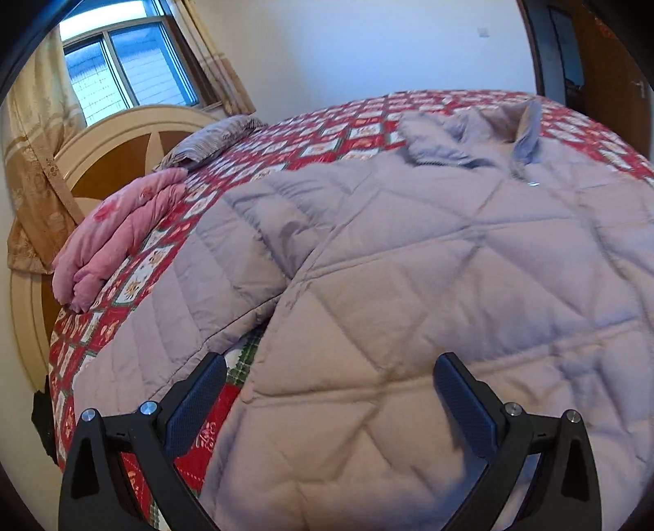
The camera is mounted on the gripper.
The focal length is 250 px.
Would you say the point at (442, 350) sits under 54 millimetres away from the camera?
Nope

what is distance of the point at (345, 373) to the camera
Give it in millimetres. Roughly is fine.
117 millimetres

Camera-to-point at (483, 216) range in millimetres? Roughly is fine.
142 millimetres

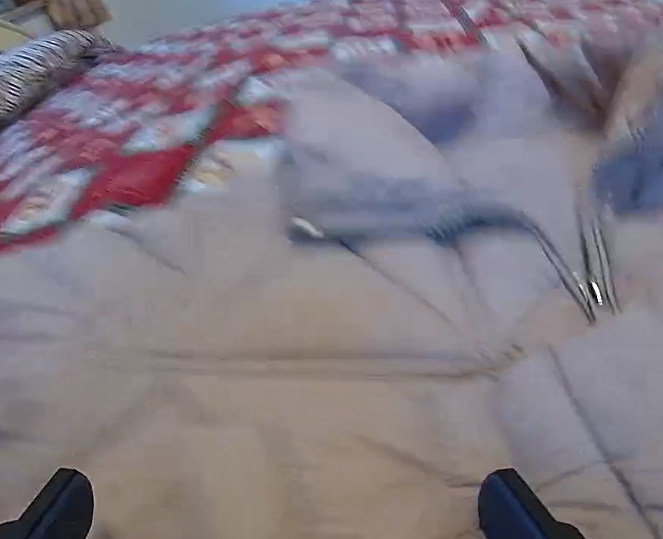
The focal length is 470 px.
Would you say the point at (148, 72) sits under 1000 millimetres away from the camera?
Yep

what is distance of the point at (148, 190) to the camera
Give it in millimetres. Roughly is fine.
354 millimetres

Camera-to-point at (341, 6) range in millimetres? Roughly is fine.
904 millimetres

